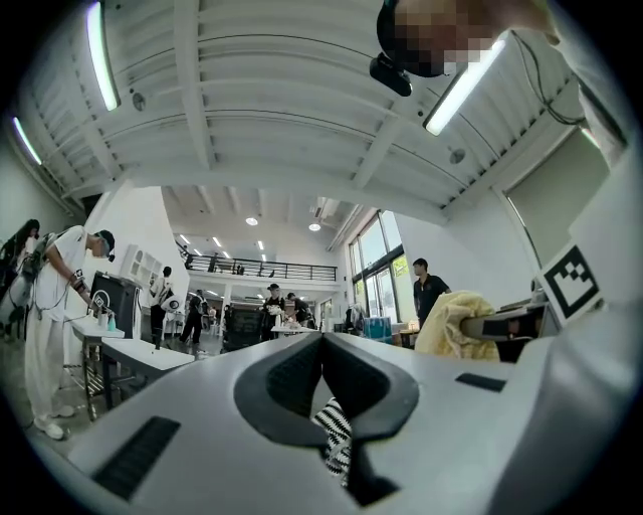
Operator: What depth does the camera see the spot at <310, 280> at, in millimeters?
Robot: That's 6847 mm.
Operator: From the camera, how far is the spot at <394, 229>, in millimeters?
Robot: Close to 4400 mm.
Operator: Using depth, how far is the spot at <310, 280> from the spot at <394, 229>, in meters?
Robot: Around 4.127 m.
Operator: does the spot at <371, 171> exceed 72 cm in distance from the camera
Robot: yes
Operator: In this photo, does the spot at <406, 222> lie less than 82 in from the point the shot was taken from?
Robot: no
